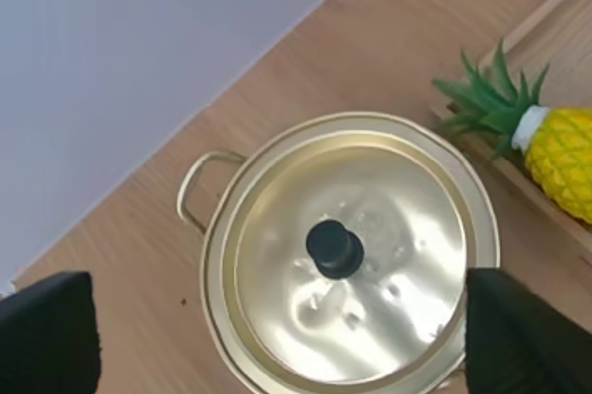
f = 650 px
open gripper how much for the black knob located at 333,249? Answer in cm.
~2.5 centimeters

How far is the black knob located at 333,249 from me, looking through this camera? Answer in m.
~0.330 meters

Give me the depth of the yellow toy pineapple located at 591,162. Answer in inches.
~13.6 inches

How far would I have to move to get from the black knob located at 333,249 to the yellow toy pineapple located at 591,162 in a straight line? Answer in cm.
~14.4 centimeters

